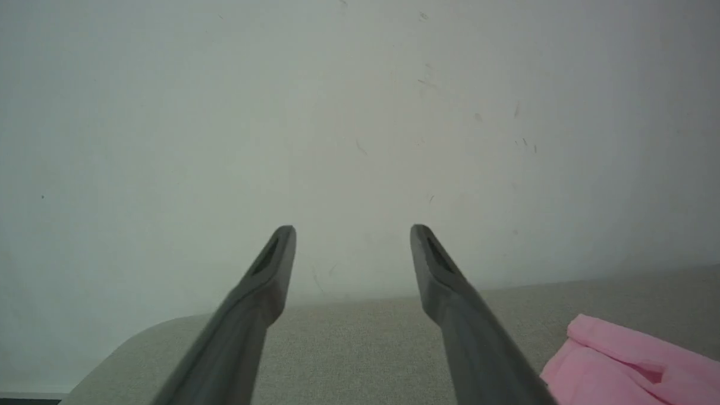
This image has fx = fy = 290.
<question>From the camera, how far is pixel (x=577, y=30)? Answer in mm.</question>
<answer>The camera is 409 millimetres from pixel (x=577, y=30).</answer>
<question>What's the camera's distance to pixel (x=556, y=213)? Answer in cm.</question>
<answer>50.6 centimetres, roughly.</answer>
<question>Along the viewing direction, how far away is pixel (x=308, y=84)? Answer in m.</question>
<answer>Estimated at 0.451 metres.</answer>
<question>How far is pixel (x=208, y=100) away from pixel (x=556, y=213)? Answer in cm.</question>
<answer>About 62.0 centimetres.</answer>
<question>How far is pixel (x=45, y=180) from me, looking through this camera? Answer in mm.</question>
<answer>525 millimetres.</answer>
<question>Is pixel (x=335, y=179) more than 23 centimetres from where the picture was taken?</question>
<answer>Yes.</answer>
